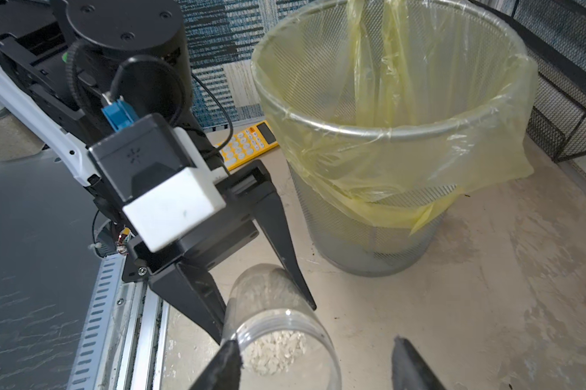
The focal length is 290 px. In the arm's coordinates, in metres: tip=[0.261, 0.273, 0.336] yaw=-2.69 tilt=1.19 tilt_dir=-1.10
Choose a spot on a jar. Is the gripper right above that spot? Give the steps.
Jar: at (291, 375)
Going straight down, the gripper lands at: (324, 387)
Gap right in the image ≈ -0.013 m
Gap up in the image ≈ 0.004 m
Image right, in the arm's axes = (cos(yaw), sin(yaw)) = (cos(-2.69), sin(-2.69)) = (-0.900, -0.436)
Image up, in the arm's axes = (-sin(yaw), cos(yaw)) = (0.436, -0.900)
Move = gap right * image right + gap up * image up = -0.013 * (-0.900, -0.436) + 0.004 * (0.436, -0.900) = (0.013, 0.002) m
New position = tip + move = (0.261, 0.273) + (0.013, 0.002) = (0.274, 0.275) m
Distance to move = sqrt(0.013^2 + 0.002^2) = 0.013 m
Lined up (within 0.02 m)? 0.013 < 0.02, so yes
